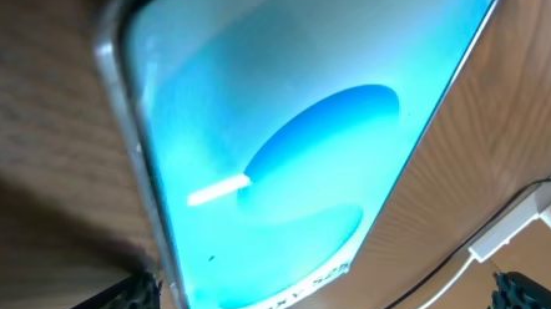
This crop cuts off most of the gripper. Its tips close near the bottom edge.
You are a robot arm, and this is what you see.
The lateral move that lines the hand up with the phone is 4 mm left.
For the fingers to point right at the phone, the wrist-cam view says move up.
From where the picture was taken, the phone is about 57 mm away.
